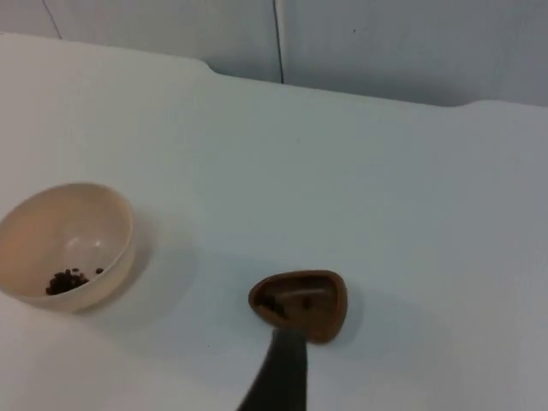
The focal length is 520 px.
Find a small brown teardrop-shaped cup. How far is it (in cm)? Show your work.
Location: (306, 300)
Opposite edges: (261, 281), (345, 316)
Apparent span = sqrt((345 - 261)^2 + (316 - 281)^2) = 91 px
True span: about 8.8 cm
Depth = focal length * true span / apparent span = 520 * 8.8 / 91 = 50.3 cm
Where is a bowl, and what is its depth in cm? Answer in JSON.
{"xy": [71, 226], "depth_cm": 58.0}
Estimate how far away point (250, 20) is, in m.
0.723
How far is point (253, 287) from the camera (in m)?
0.512
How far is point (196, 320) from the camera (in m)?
0.515
